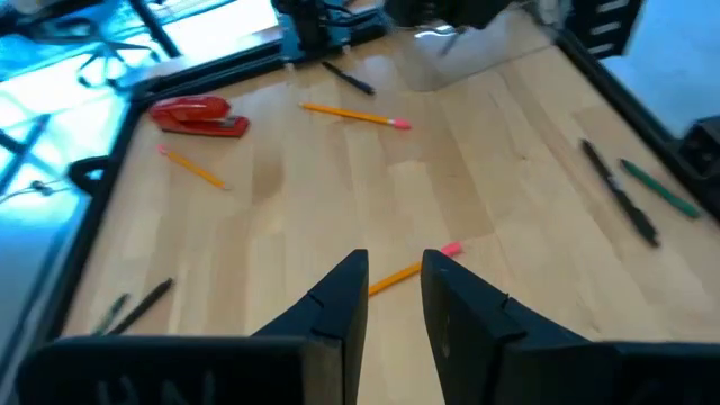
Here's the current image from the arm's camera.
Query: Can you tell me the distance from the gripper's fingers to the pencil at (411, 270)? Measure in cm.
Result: 27.4 centimetres from the fingertips.
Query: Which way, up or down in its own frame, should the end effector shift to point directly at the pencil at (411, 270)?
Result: Go down.
